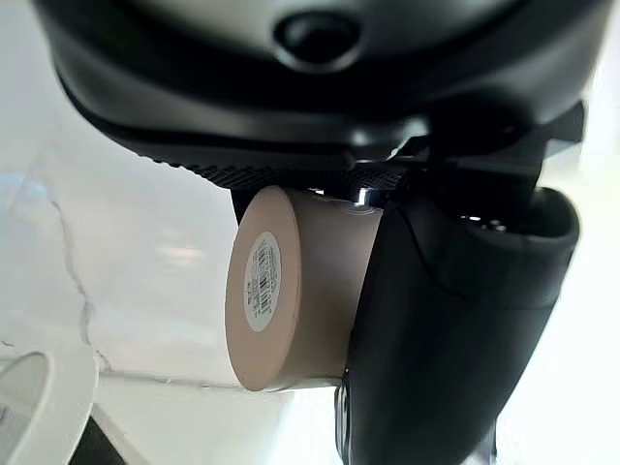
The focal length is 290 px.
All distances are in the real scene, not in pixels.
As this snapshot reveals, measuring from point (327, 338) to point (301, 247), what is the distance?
0.026 m

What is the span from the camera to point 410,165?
7.4cm

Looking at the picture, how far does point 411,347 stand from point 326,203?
0.160ft

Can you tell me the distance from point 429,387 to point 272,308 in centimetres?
4.6

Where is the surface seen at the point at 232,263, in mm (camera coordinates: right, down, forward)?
(-35, 7, 111)

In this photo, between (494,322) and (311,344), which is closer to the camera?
(494,322)

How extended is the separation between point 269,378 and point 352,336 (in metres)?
0.026

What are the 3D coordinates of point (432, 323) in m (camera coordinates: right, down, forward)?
(0.022, 0.016, 0.059)

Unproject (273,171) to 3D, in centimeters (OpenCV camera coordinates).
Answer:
(-1.5, -2.2, 8.7)

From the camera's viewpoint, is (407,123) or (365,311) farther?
(365,311)

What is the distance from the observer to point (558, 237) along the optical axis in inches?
2.09

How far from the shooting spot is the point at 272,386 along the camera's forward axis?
3.25 inches

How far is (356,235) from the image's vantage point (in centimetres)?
8.9

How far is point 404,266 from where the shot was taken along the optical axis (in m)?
0.061

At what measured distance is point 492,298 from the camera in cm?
5.4

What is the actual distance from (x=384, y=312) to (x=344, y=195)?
0.174 ft

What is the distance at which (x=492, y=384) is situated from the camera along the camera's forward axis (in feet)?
0.202

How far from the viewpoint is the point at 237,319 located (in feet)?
0.334

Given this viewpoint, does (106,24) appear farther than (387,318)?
No

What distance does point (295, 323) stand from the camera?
7.7 cm
